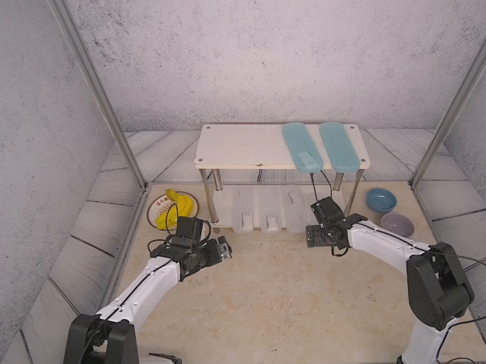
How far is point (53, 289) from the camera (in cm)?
74.6
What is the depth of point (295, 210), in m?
1.06
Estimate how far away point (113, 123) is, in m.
1.02
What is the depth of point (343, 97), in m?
0.99
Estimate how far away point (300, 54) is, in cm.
88.1
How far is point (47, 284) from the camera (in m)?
0.73
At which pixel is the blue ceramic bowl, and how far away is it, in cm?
(380, 199), 114.8 cm
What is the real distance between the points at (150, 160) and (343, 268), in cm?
86.5
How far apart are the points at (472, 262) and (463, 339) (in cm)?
25.6
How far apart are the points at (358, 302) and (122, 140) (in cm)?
100.9
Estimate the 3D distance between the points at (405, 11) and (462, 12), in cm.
15.7
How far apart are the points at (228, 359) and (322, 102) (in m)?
0.86
